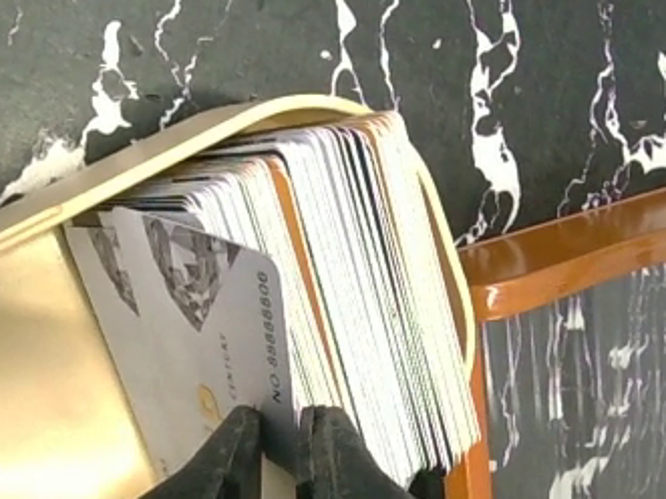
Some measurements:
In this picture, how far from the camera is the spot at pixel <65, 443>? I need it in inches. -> 7.7 inches
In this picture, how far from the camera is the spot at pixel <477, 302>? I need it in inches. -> 8.5 inches
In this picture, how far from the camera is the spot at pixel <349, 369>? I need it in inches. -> 6.7 inches
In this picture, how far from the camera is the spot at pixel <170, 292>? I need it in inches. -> 6.1 inches
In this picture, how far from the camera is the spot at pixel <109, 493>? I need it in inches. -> 8.0 inches
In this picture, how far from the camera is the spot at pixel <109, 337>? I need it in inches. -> 7.6 inches
